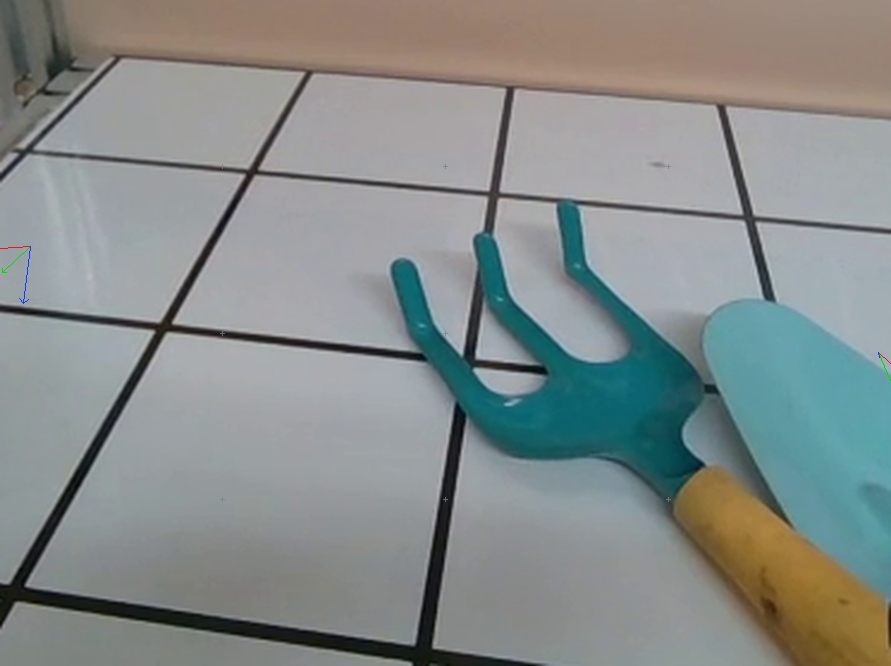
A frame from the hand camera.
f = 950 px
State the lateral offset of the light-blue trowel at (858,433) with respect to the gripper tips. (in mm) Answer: 116 millimeters right
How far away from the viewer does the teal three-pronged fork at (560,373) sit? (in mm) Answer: 282 millimeters
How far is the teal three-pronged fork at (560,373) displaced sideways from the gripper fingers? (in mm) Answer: 38 millimeters right
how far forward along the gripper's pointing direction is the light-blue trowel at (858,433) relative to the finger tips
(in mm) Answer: 136 millimeters
